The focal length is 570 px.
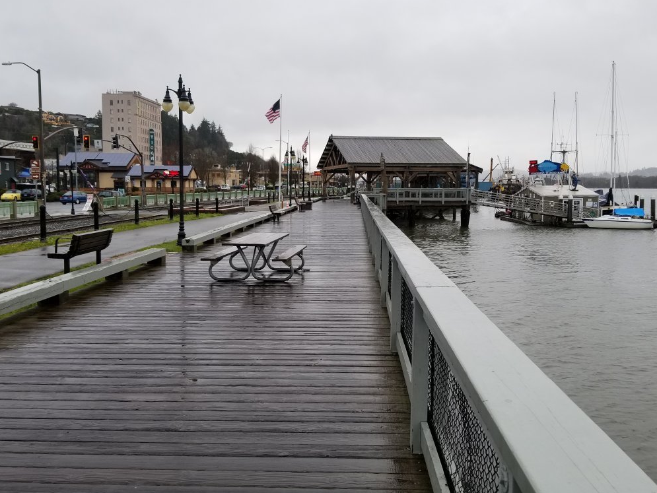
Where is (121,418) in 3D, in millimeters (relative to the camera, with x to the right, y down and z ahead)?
(-1420, 1175, 3934)

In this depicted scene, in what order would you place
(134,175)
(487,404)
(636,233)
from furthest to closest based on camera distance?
(134,175)
(636,233)
(487,404)

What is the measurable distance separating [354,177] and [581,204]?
988 inches

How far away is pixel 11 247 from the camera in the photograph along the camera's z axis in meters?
15.9

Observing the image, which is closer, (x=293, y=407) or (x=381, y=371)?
(x=293, y=407)

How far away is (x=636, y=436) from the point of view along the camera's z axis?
8683 millimetres

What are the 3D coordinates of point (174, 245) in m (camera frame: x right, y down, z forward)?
(-4.12, -0.04, 15.38)

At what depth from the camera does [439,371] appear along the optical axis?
325 centimetres

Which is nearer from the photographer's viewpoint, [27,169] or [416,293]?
[416,293]

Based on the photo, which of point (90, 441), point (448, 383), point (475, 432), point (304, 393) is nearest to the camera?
point (475, 432)

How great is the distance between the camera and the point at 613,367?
38.8 ft

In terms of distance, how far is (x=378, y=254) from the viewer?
1027 centimetres

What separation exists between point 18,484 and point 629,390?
10452 mm

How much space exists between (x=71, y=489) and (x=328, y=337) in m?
3.38

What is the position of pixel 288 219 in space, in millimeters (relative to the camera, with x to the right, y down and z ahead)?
(-1935, -1301, 27611)

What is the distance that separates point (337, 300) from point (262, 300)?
3.45 ft

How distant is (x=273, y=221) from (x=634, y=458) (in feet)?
66.1

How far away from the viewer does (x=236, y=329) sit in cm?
640

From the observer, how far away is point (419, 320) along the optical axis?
3408mm

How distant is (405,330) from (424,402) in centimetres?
184

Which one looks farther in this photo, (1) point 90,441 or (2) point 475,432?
(1) point 90,441

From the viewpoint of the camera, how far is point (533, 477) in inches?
51.9

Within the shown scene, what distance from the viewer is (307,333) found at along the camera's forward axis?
625cm
